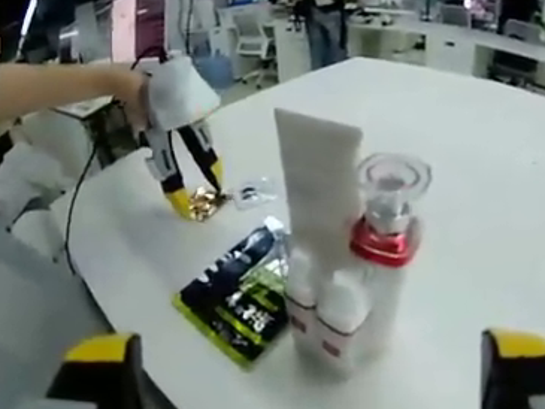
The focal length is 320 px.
From where this photo was taken, how far away is the white tube @ (315, 214) in cm? Number only.
18.9

Which of the two, the point at (354, 227) or the point at (535, 217), is further from the camera?
point at (535, 217)

Depth to the packet @ (239, 293), please. Use cm. Number only.
30.4

So how far is the packet @ (239, 293) from the point at (91, 12) in cm? Number only.
500.8

